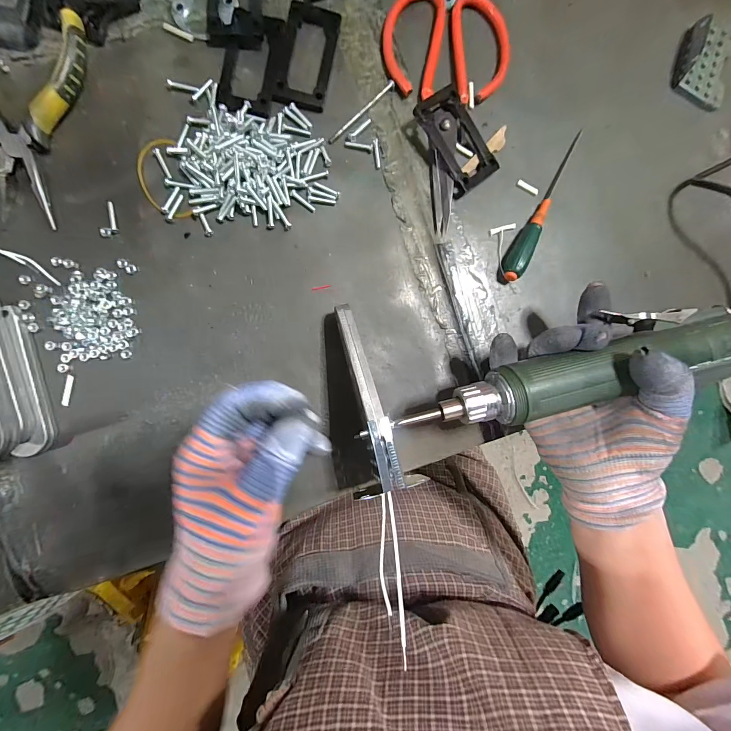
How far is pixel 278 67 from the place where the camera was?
0.902 ft

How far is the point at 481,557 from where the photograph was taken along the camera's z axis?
0.335 metres

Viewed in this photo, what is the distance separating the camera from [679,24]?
1.018 ft

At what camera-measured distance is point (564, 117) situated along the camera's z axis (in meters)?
0.298

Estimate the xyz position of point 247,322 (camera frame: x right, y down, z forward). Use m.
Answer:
(-0.094, -0.035, 0.272)

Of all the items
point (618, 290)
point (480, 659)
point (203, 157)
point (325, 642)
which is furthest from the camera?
point (618, 290)

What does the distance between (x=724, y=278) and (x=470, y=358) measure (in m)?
0.257

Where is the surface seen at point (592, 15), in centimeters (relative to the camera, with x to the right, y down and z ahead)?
(20.2, -31.1, 30.3)

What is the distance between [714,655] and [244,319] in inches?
16.74

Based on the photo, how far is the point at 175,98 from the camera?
266mm

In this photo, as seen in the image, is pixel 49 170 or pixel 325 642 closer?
pixel 325 642

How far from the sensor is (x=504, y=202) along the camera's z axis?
29.4 centimetres

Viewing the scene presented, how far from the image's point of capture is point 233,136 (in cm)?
25.7

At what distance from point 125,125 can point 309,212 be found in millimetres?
154

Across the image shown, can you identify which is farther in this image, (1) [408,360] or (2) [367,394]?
(1) [408,360]

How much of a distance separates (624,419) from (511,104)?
0.891 feet

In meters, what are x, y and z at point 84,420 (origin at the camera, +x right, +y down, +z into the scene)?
(-0.215, 0.042, 0.261)

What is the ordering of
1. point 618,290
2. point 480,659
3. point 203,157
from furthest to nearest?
point 618,290 > point 203,157 > point 480,659

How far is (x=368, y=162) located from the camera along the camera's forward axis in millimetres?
281

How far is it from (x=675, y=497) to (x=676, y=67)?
1428 mm

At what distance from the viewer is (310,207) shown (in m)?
0.275

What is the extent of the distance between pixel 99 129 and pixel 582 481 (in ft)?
1.438

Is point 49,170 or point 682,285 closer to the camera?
point 49,170
